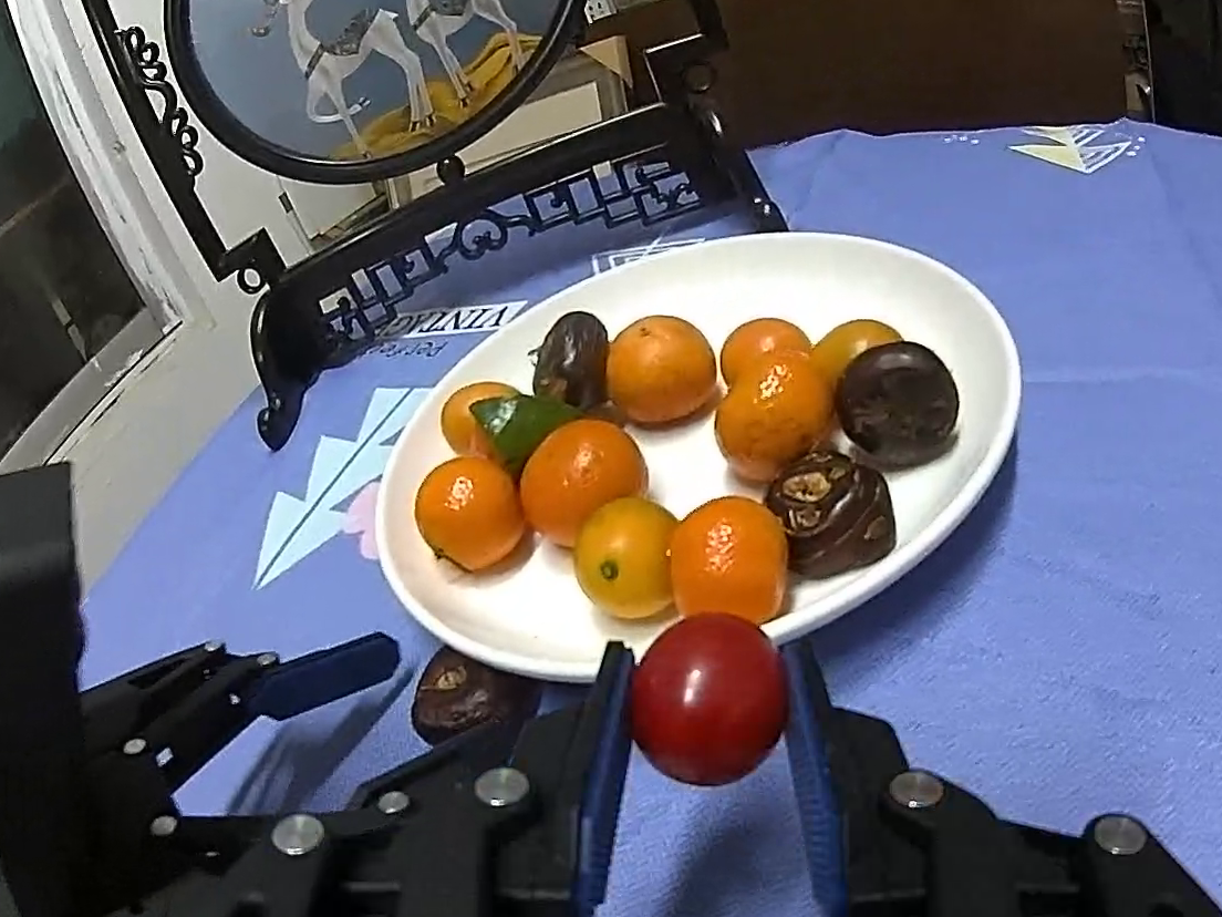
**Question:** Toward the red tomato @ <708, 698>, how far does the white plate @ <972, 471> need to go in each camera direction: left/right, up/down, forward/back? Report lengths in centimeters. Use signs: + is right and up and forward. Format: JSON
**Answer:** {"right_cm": -7.6, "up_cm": -3.8, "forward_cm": -8.0}

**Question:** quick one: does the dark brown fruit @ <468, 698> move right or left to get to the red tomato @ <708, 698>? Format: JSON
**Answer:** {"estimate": "right"}

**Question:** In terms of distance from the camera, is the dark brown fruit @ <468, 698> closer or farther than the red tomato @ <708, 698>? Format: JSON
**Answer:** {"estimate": "farther"}

